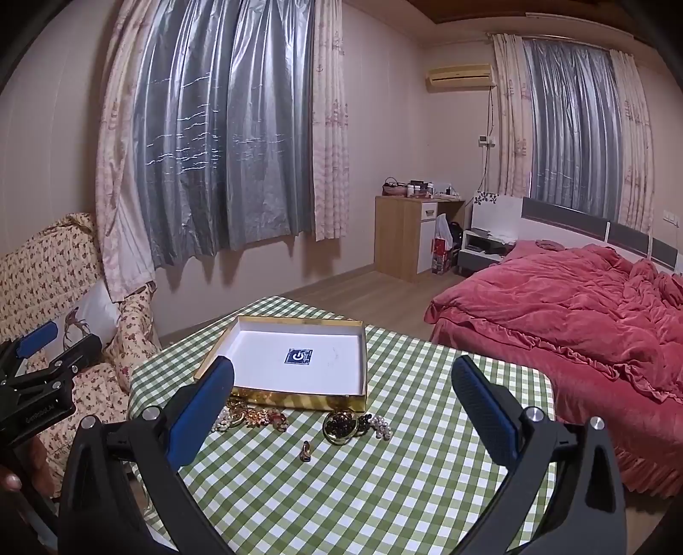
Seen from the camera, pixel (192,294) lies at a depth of 1.29 metres.
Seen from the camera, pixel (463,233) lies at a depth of 1.62 metres.
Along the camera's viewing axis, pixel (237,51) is 1.00 metres out.
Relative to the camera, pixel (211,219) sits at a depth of 1.19 metres.
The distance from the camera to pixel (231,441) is 0.39 metres.
